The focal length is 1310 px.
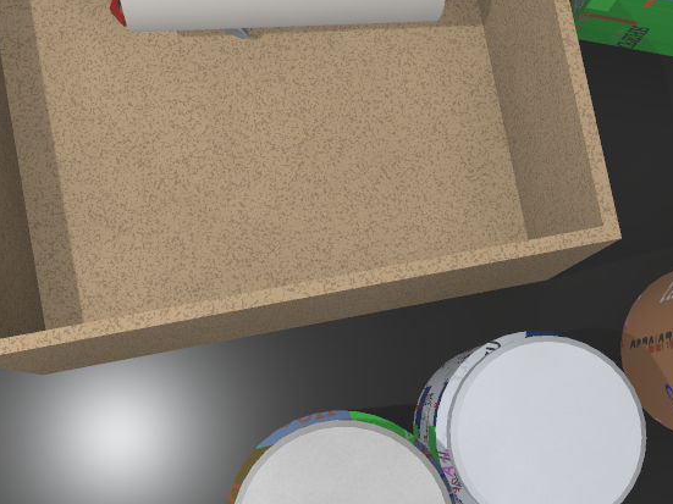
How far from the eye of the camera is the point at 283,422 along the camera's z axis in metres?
0.504

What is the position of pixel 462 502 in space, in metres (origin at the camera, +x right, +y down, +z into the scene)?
(0.040, 0.080, 0.416)

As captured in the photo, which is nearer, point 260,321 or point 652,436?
point 260,321

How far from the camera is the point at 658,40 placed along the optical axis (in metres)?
0.511

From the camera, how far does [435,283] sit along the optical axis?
430 millimetres

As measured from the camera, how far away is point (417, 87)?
0.520 metres

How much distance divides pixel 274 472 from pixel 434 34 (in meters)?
0.214

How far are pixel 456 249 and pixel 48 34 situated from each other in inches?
7.19

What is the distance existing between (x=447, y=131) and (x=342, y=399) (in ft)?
0.373

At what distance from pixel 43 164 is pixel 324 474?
197 mm

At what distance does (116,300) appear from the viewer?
0.505 metres

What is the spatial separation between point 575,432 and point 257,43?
21.2 cm

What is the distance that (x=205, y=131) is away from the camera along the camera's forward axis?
0.515 meters

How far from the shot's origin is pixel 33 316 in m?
0.483

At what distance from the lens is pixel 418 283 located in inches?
16.44

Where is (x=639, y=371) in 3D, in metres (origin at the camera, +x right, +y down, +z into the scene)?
(0.112, 0.044, 0.483)

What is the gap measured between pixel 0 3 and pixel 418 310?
0.206m

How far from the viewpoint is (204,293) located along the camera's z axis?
0.507 meters

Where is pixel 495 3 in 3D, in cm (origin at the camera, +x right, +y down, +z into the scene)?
(6.0, -9.4, 49.2)

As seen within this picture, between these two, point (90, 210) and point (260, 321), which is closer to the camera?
point (260, 321)
